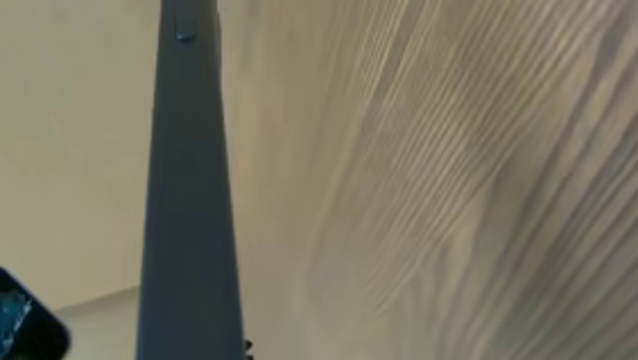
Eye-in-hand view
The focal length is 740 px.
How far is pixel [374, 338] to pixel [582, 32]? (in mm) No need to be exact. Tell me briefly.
Roughly 322 mm.
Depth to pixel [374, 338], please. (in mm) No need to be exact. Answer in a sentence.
I'd estimate 548 mm.
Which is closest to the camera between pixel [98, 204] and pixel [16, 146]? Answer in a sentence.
Pixel [16, 146] sits closer.
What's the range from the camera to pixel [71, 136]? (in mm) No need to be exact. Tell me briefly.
About 627 mm from the camera.
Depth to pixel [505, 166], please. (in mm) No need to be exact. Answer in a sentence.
It's 345 mm away.
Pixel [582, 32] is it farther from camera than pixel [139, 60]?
No
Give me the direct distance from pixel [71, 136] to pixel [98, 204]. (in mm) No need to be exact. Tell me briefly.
Estimated: 138 mm.
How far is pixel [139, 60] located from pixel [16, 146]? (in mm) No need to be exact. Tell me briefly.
approx 134 mm
